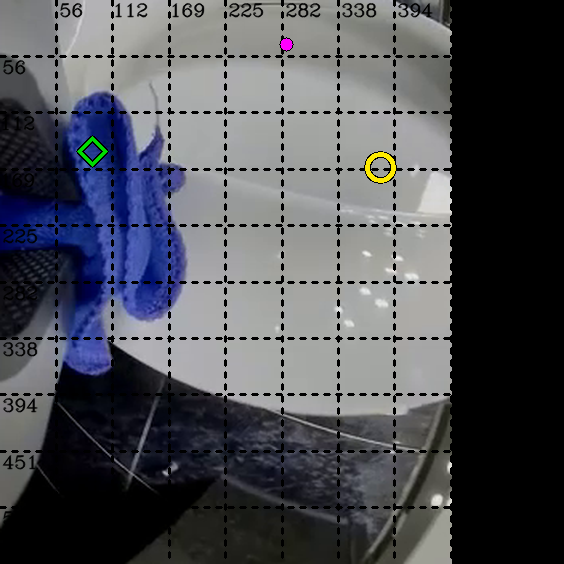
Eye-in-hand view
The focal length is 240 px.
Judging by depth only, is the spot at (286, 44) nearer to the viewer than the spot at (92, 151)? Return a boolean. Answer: false
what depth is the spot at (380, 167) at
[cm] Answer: about 15.2 cm
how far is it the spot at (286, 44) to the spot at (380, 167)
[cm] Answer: about 14.2 cm
